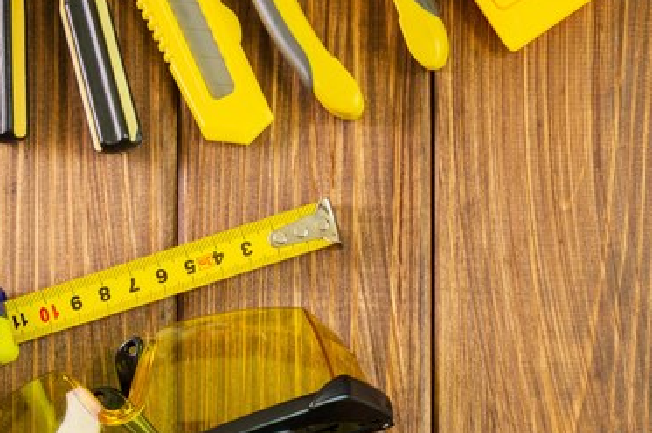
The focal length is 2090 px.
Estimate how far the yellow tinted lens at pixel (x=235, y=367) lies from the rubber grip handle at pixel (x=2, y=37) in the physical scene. 0.133 m
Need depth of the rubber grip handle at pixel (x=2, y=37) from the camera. 0.689 m
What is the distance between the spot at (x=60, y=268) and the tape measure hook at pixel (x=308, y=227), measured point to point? 0.085 m
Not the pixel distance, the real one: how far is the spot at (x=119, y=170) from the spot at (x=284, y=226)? 0.059 m
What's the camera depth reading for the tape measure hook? 0.697 m
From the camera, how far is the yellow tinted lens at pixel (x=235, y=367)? 0.688 m
